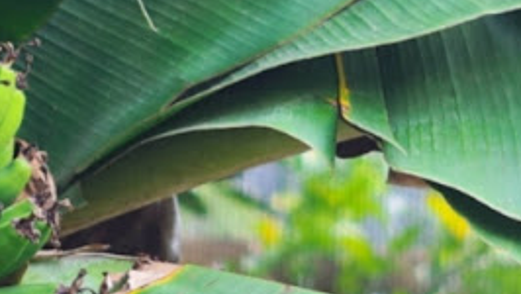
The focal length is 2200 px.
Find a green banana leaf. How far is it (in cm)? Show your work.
Pixel: (216, 142)
Edge pixels: (63, 216), (335, 87)
Size in the image = sqrt((335 - 63)**2 + (216 - 87)**2) = 301 px
Physical size ~ 25.6 cm
Distance from the camera = focal length * physical size / size in the image = 2200 * 25.6 / 301 = 187.1 cm
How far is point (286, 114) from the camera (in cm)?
178.6
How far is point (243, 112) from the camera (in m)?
1.81
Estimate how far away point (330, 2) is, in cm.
179.4
